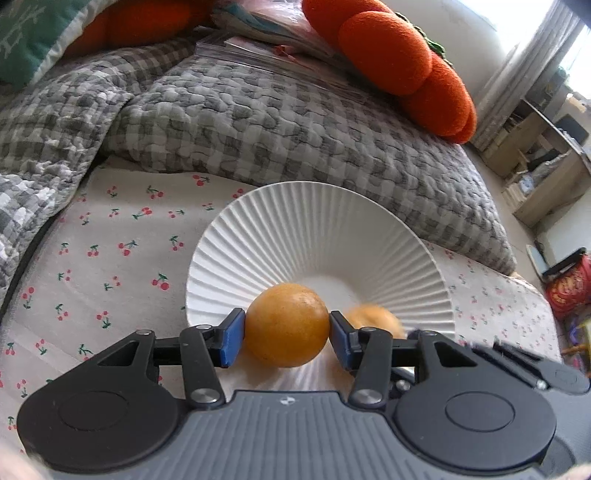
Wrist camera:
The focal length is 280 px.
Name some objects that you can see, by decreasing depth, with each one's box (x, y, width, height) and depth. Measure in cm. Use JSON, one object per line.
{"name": "clear plastic bag", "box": [195, 32, 179, 72], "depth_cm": 28.1}
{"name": "orange plush pillow", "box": [302, 0, 174, 143], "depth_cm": 24.7}
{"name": "gray checkered sofa cushion", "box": [102, 57, 413, 217], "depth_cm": 23.7}
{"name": "white fluted plate", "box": [186, 182, 269, 216], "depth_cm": 23.5}

